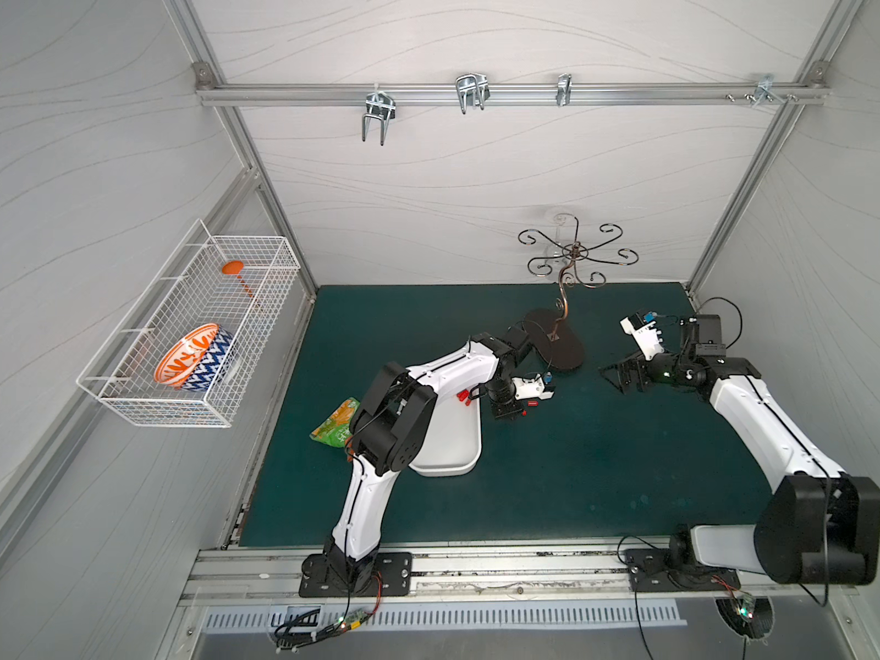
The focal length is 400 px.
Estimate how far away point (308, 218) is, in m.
1.072
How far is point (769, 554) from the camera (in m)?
0.457
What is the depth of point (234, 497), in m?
0.887
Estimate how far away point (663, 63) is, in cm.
80.7
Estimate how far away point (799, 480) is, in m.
0.430
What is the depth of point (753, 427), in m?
0.522
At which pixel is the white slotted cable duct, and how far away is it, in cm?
(656, 614), 71.8 cm
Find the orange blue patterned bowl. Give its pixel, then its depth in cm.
(192, 366), 58.1 cm
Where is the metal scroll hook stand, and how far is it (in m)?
(549, 331), 1.086 m
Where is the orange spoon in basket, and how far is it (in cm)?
(235, 267), 81.2 cm
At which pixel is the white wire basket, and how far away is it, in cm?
(186, 351), 66.1 cm
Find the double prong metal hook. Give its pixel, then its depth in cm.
(380, 105), 79.4 cm
